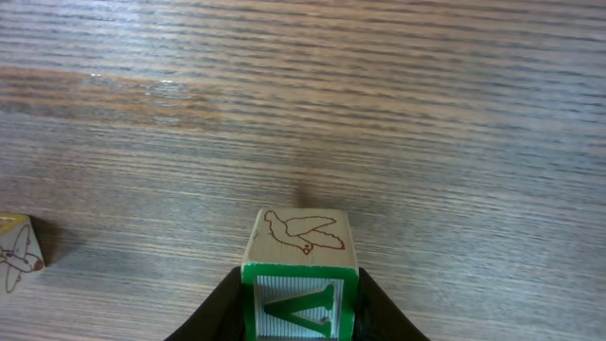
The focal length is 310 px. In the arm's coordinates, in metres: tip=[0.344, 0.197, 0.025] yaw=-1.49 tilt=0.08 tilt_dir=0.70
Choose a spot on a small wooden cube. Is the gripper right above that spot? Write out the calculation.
Small wooden cube: pixel (299, 263)
Going straight down, the gripper lands at: (299, 282)
Offset right in the image ≈ 0.001 m
Offset up in the image ≈ 0.016 m
Image right, in the arm's axes = (cos(yaw), sin(yaw)) = (cos(-1.49), sin(-1.49)) = (0.081, -0.997)
Image up, in the arm's axes = (-sin(yaw), cos(yaw)) = (0.997, 0.081)
Move = offset right * image right + offset up * image up = 0.001 * (0.081, -0.997) + 0.016 * (0.997, 0.081) = (0.016, 0.000) m
Target = tip + move = (0.344, 0.197) + (0.016, 0.000) = (0.360, 0.197) m
Length of the move = sqrt(0.016^2 + 0.000^2) = 0.016 m
Lined up (within 0.02 m)? 0.016 < 0.02, so yes
